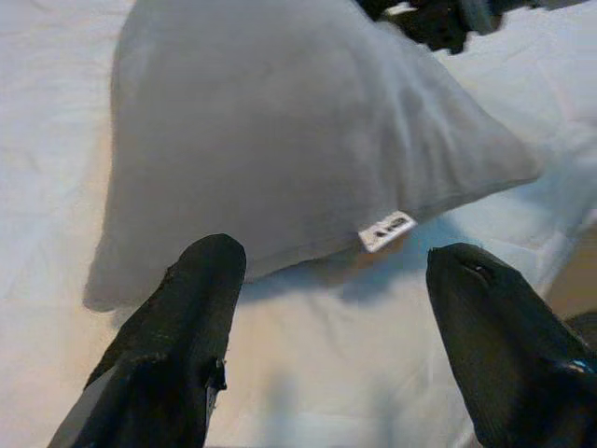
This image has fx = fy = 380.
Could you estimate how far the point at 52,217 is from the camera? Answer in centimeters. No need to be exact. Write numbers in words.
thirty-three centimetres
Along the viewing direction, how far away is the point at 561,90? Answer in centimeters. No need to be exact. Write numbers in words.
thirty-nine centimetres
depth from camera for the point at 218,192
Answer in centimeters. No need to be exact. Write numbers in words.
twenty-one centimetres
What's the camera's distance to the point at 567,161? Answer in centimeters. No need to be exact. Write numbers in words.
thirty-six centimetres
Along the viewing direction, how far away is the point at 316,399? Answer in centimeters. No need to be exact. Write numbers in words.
twenty-four centimetres
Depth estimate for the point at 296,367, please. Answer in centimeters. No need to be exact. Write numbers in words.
twenty-five centimetres
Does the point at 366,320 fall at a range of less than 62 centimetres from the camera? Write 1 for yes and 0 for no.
1
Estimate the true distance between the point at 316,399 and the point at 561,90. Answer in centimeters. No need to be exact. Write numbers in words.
thirty-nine centimetres
